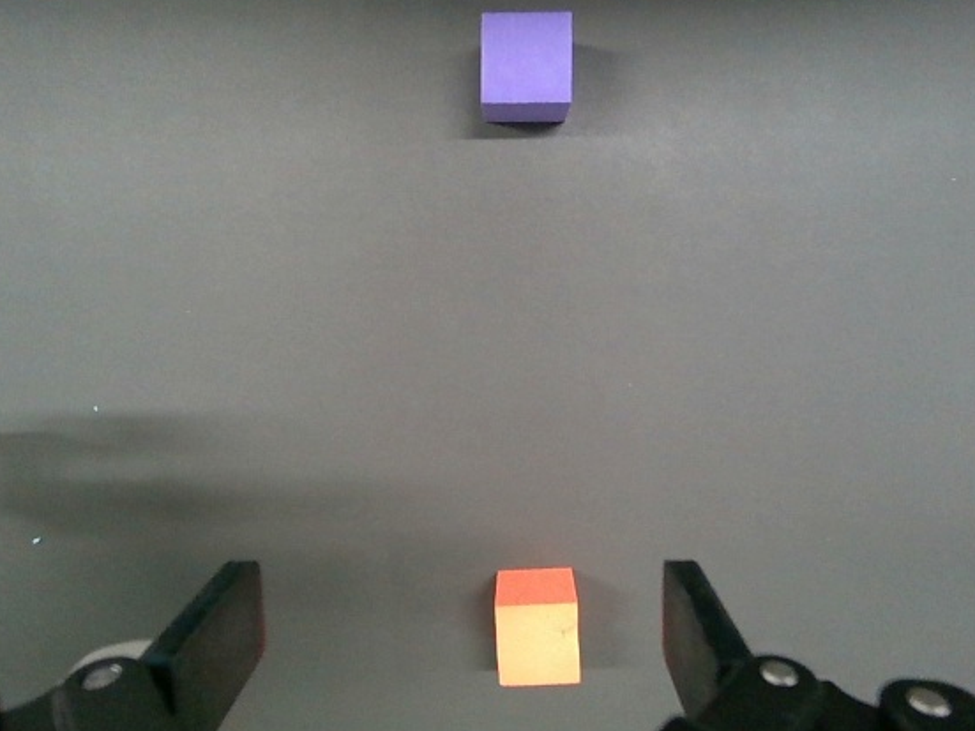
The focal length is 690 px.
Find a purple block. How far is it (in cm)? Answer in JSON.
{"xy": [529, 66], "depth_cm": 46.3}
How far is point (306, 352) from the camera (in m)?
0.54
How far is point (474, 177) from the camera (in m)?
0.53
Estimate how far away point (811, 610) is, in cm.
55.1
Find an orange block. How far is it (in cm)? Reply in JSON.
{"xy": [539, 625], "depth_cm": 50.4}
